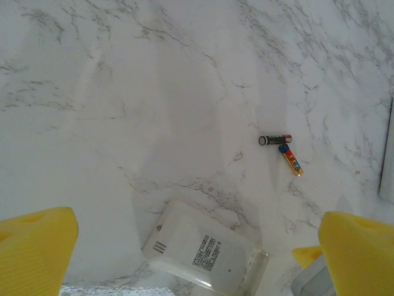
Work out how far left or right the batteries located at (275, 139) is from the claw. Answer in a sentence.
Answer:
The side offset from the fingertips to the batteries located at (275, 139) works out to 0.080 m to the right.
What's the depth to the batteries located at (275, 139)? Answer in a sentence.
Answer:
The distance between the lens and the batteries located at (275, 139) is 0.255 m.
